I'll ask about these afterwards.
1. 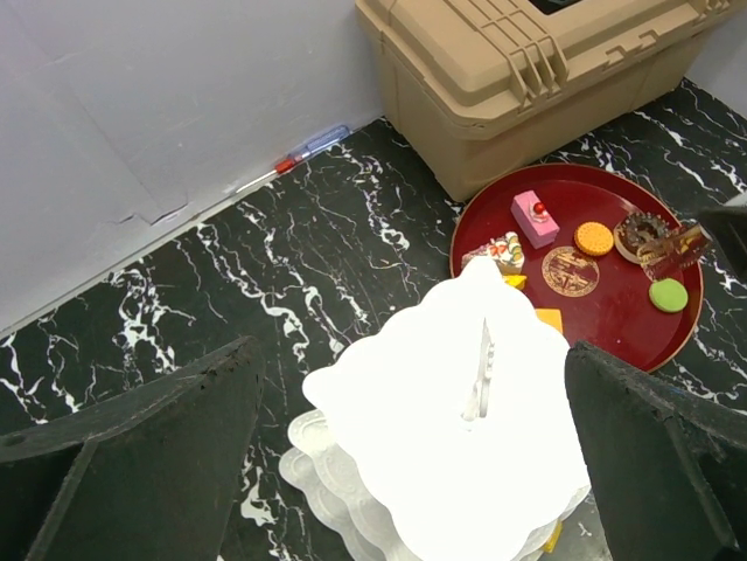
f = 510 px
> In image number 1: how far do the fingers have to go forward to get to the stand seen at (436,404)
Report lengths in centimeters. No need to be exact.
6 cm
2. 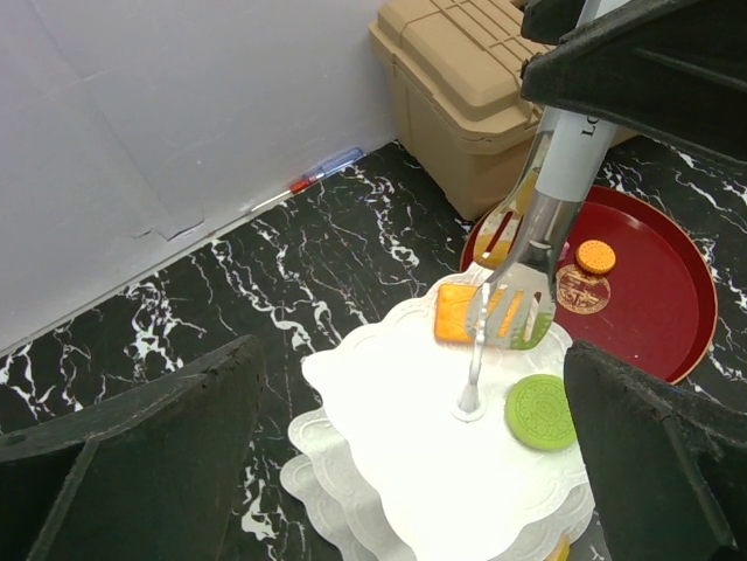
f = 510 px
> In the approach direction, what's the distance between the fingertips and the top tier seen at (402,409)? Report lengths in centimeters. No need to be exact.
5 cm
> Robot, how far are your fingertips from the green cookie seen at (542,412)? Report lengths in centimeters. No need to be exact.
16 cm
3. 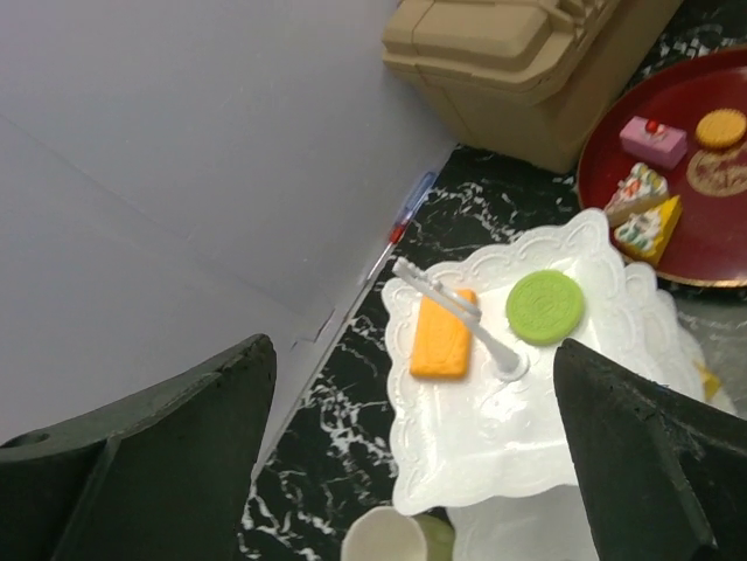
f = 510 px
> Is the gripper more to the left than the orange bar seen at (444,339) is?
Yes
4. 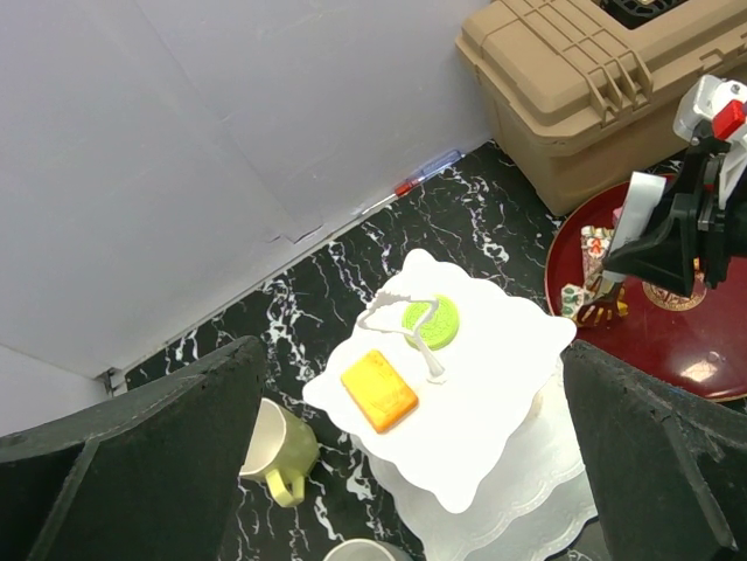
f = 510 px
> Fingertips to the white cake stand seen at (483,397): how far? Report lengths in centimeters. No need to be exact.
20 cm
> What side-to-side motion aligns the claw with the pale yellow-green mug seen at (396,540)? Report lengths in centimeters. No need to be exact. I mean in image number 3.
Left 2 cm
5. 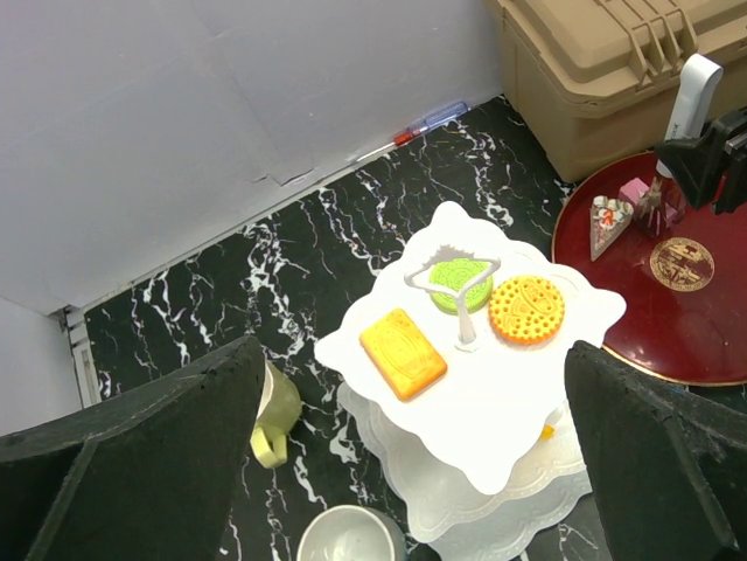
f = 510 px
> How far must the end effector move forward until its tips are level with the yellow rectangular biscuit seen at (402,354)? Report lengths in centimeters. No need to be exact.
9 cm
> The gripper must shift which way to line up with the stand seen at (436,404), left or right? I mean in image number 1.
Right
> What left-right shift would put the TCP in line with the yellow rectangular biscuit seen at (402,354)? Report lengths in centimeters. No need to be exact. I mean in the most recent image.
Left 1 cm
